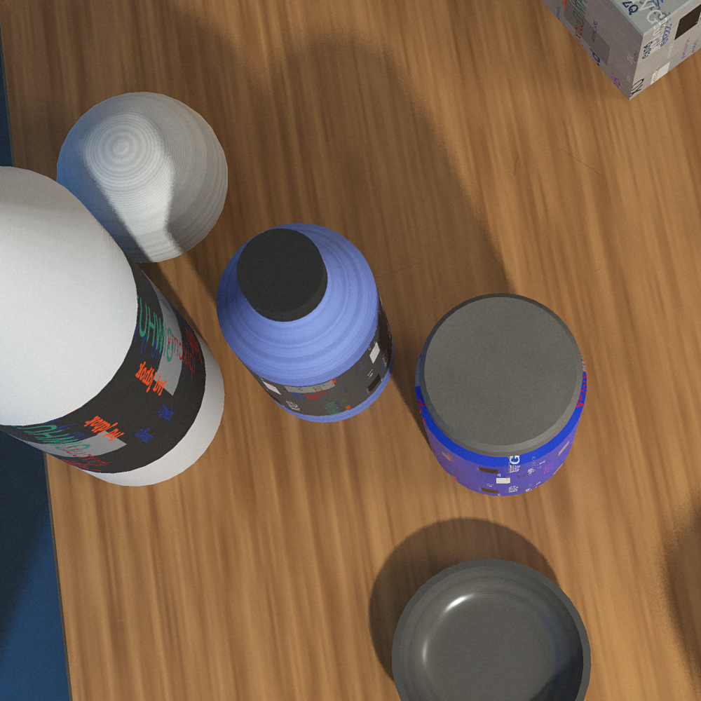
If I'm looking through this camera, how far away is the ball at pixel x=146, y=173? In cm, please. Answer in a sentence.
The depth of the ball at pixel x=146, y=173 is 56.1 cm.

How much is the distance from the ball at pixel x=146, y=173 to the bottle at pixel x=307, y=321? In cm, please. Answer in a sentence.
The direct distance between the ball at pixel x=146, y=173 and the bottle at pixel x=307, y=321 works out to 11.1 cm.

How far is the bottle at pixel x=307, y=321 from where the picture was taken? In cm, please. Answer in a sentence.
The camera's distance to the bottle at pixel x=307, y=321 comes out to 49.5 cm.

